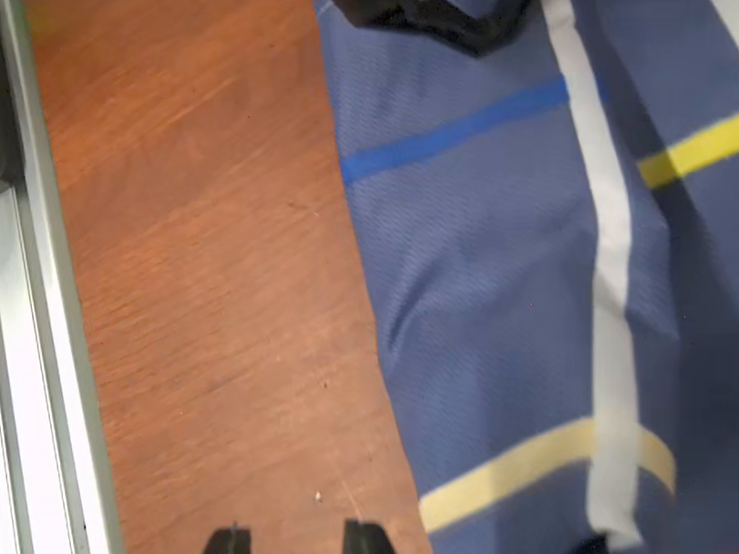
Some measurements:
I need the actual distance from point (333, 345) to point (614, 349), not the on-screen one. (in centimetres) 9.2 centimetres
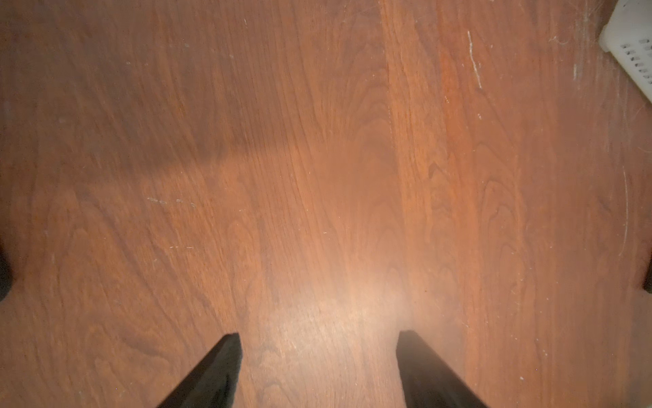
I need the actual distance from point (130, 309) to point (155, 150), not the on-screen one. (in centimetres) 11.8 centimetres
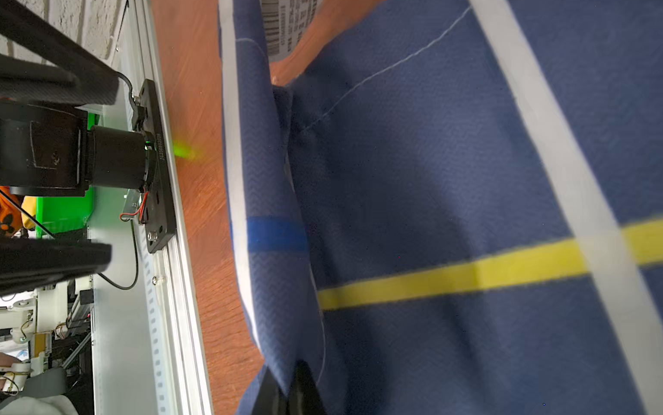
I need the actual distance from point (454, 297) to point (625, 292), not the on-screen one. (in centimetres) 4.0 centimetres
